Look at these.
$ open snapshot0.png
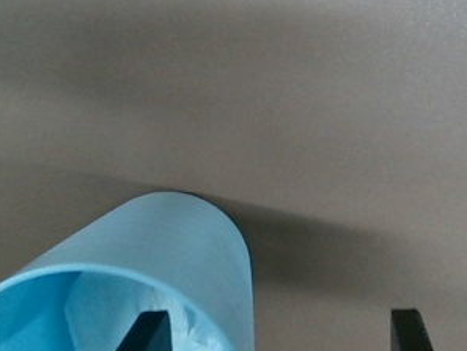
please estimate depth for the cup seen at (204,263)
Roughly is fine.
approximately 172 mm
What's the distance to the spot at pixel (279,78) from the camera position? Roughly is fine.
approximately 205 mm
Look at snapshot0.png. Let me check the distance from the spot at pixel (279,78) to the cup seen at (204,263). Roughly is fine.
approximately 69 mm
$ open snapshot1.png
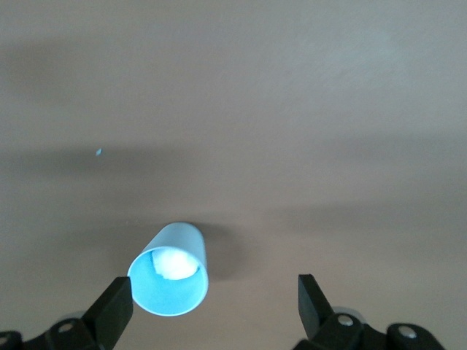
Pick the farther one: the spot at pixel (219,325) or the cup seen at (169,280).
the spot at pixel (219,325)
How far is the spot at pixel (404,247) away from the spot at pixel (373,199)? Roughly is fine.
approximately 80 mm
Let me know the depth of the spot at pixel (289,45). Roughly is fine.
approximately 292 mm
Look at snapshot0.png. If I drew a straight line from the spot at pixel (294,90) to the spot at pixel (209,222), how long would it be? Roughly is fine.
approximately 52 mm
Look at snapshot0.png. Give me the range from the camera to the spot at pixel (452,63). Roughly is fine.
approximately 194 mm
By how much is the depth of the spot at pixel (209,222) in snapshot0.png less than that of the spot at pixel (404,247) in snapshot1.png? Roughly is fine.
149 mm
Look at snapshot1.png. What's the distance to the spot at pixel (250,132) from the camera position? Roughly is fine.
approximately 314 mm
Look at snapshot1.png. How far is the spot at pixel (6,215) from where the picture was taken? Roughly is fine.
approximately 331 mm
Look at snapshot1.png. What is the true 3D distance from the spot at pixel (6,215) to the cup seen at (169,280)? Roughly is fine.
approximately 210 mm
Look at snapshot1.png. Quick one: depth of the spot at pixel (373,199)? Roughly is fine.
approximately 336 mm
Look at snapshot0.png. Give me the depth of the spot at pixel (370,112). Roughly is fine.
approximately 203 mm
